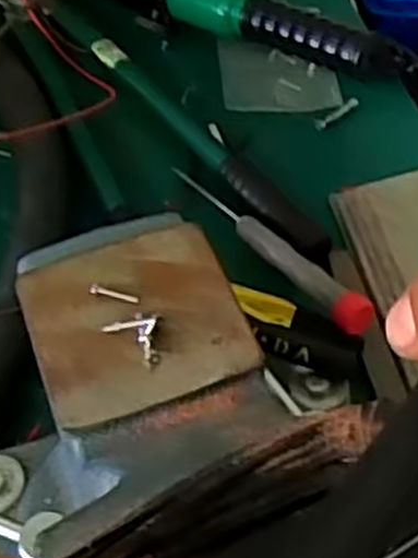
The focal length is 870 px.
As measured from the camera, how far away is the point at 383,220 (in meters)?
0.508

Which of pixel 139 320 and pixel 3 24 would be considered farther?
pixel 3 24

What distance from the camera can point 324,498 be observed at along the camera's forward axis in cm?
20.7

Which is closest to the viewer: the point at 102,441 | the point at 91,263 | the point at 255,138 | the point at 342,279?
the point at 102,441

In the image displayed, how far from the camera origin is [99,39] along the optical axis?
603 mm

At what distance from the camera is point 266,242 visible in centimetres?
48.4

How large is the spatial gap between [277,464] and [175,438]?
3.59 inches

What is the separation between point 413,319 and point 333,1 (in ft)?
1.950

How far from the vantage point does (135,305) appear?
13.02 inches

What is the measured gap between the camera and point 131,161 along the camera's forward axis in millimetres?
553

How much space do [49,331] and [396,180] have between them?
0.273m

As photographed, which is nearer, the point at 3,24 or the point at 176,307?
the point at 176,307

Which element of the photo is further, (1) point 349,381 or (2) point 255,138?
(2) point 255,138

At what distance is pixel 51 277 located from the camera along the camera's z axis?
0.341 meters

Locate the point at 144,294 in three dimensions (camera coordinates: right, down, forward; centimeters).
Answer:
(-2.4, 0.6, 33.4)

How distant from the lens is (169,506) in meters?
0.212

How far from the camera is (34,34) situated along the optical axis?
0.624 m

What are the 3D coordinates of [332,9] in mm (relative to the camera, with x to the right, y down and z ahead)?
(103, -226, 716)

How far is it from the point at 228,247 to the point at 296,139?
0.347ft

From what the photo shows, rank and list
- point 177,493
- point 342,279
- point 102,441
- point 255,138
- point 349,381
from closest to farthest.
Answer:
point 177,493, point 102,441, point 349,381, point 342,279, point 255,138

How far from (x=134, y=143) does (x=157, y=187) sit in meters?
0.040

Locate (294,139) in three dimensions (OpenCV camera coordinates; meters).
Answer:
(0.056, -0.092, 0.569)

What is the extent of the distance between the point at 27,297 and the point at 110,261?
0.111 feet
